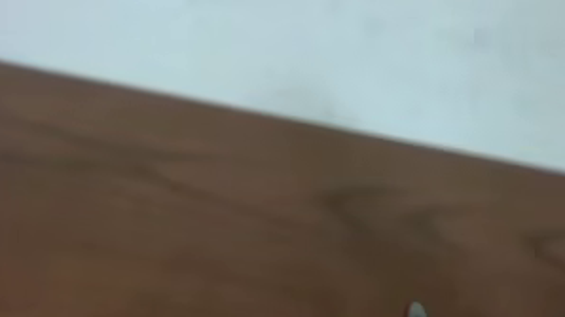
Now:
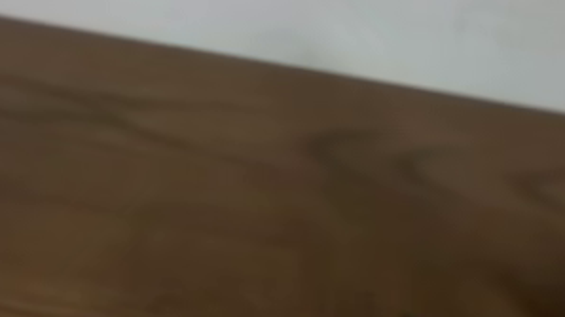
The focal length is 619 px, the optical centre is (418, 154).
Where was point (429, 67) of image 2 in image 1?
[442, 127]
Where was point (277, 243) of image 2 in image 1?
[293, 295]
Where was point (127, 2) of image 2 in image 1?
[159, 60]
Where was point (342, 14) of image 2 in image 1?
[361, 75]
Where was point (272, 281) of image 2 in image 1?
out of view
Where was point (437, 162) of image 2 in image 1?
[448, 219]
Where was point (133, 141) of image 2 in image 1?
[158, 191]
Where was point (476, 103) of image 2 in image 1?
[487, 163]
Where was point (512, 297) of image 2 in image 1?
out of view
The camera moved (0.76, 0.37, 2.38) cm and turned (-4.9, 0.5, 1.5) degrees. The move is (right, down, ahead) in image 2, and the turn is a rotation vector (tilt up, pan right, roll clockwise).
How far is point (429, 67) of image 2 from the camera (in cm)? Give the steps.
In image 1: (442, 127)
Lens distortion: small
Without the rotation = (442, 127) rotated by (4.9, -0.5, -1.5) degrees = (435, 73)
Disparity in x = 435 − 429 = 6 px, too small to triangulate
Estimated depth ≈ 62.1 cm
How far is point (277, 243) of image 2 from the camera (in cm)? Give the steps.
In image 1: (293, 295)
Lens distortion: small
Without the rotation = (293, 295) rotated by (4.9, -0.5, -1.5) degrees = (292, 244)
Disparity in x = 292 − 277 = 15 px
Pixels from centre = 292 − 418 = -126 px
Depth = (focal length × move right − pixels from centre × move ahead) / disparity = (619 × 0.76 − (-126) × 2.38) / 15 = (470.44 − (-299.88)) / 15 = 770.32 / 15 = 51.4 cm
